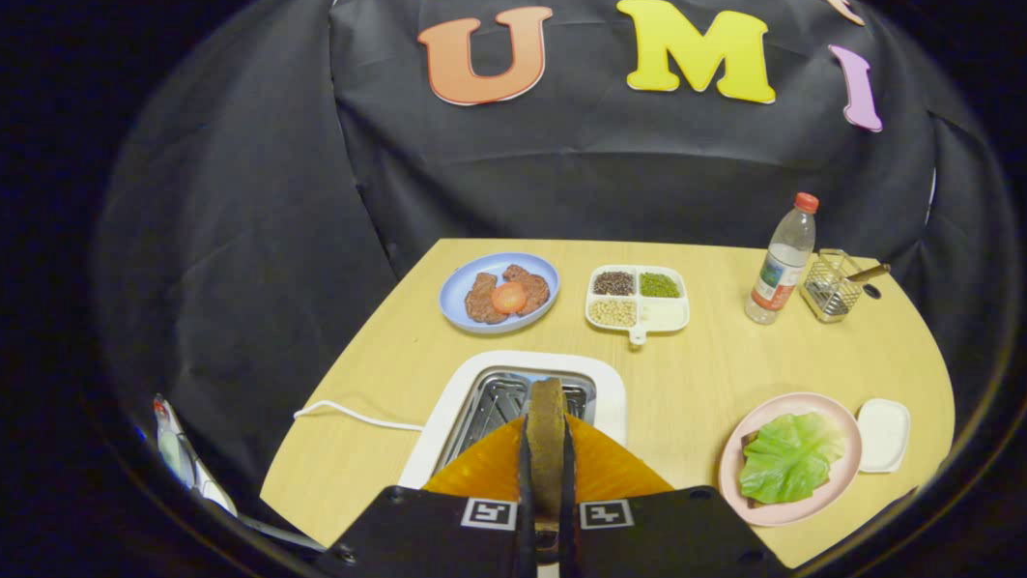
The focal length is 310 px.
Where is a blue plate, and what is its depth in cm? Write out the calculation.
Position in the image: (493, 264)
Edges: (440, 307), (558, 278)
Apparent size = √((558 − 440)² + (307 − 278)²) = 122 px
True size ≈ 20.7 cm
Depth = focal length × true size / apparent size = 310 × 20.7 / 122 = 52.6 cm
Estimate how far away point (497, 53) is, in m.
0.482
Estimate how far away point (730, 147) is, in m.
0.577
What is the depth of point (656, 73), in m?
0.496
